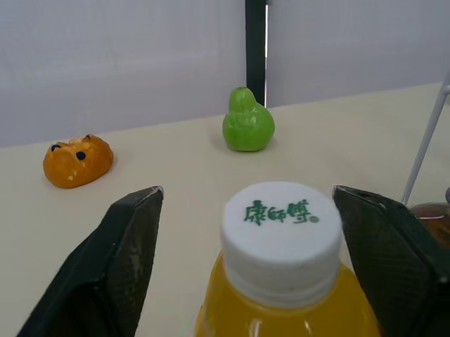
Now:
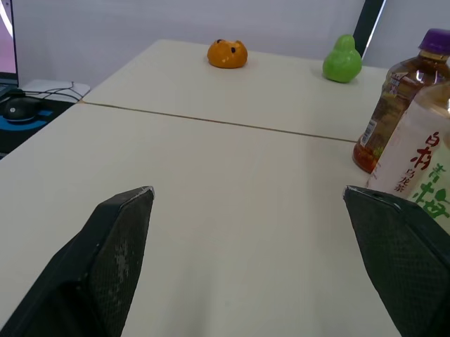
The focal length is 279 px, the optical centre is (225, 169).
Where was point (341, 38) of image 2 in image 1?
[234, 93]
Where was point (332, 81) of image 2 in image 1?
[242, 152]
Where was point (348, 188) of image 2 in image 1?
on the gripper
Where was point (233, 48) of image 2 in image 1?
[79, 153]
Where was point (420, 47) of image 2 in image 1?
out of view
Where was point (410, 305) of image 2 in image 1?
on the gripper
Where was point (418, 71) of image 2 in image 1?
out of view
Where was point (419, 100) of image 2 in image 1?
out of view
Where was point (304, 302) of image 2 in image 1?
out of view
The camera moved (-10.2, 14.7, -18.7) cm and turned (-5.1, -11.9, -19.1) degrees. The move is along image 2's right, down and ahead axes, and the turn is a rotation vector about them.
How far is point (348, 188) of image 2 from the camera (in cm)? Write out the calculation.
Same point in image 1: it moves with the camera, so can't triangulate
Depth by eye: about 10.2 cm
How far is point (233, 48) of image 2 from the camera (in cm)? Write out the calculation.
Same point in image 1: (79, 153)
Lens distortion: small
Without the rotation = (79, 153) rotated by (5.1, 11.9, 19.1) degrees = (160, 95)
Disparity in x = 160 - 233 = -73 px
Pixels from centre = 160 - 225 = -65 px
Depth = (focal length * move right - pixels from centre * move ahead) / disparity = (279 * (-10.2) - (-65) * (-18.7)) / (-73) = (-2845.8 - 1215.5) / (-73) = -4061.3 / (-73) = 55.6 cm
